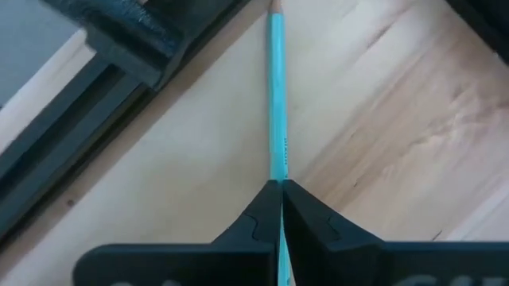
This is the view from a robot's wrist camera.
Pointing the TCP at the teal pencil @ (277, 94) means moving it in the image up.
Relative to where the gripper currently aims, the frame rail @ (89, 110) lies 7.1 centimetres left and 3.4 centimetres up.
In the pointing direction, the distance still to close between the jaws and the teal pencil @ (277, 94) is 1.0 centimetres.
